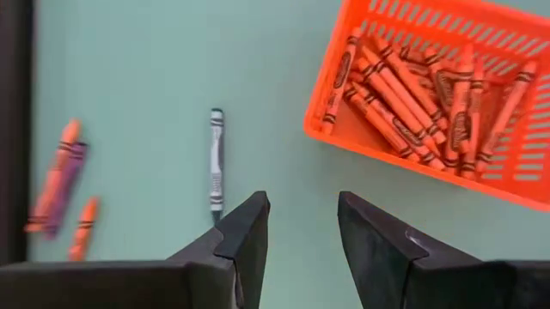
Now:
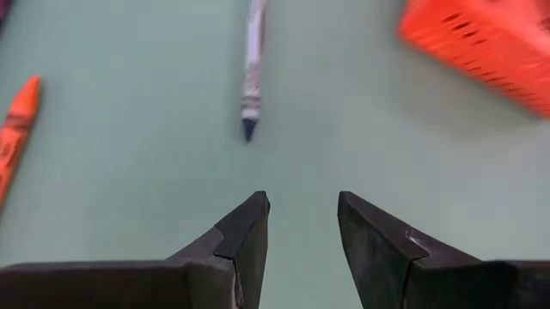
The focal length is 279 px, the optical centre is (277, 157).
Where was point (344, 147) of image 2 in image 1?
[283, 224]
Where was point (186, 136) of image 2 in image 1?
[176, 225]
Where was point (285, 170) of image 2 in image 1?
hidden
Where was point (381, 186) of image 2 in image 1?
[315, 251]
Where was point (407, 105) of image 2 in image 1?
[331, 188]
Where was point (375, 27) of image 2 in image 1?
[299, 135]
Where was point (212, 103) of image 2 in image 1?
[191, 202]
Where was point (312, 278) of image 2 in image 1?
out of view
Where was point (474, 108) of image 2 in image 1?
[391, 183]
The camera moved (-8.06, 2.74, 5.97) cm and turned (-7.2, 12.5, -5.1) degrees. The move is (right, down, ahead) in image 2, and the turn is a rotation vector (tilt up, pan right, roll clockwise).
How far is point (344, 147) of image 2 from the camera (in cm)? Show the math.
Match in image 1: (283, 224)
Lens distortion: small
Corrected for the turn = (283, 224) rotated by (7.2, -12.5, 5.1) degrees = (217, 186)
Parallax in x = 217 - 344 = -127 px
Pixels from centre = 217 - 277 = -60 px
Depth = (focal length · move right - pixels from centre · move ahead) / parallax = (279 · (-8.06) - (-60) · 5.97) / (-127) = (-2248.74 - (-358.2)) / (-127) = -1890.54 / (-127) = 14.9 cm
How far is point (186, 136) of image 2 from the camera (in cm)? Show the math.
Match in image 1: (176, 225)
Lens distortion: small
Corrected for the turn = (176, 225) rotated by (7.2, -12.5, 5.1) degrees = (98, 181)
Parallax in x = 98 - 186 = -88 px
Pixels from centre = 98 - 277 = -179 px
Depth = (focal length · move right - pixels from centre · move ahead) / parallax = (279 · (-8.06) - (-179) · 5.97) / (-88) = (-2248.74 - (-1068.63)) / (-88) = -1180.11 / (-88) = 13.4 cm
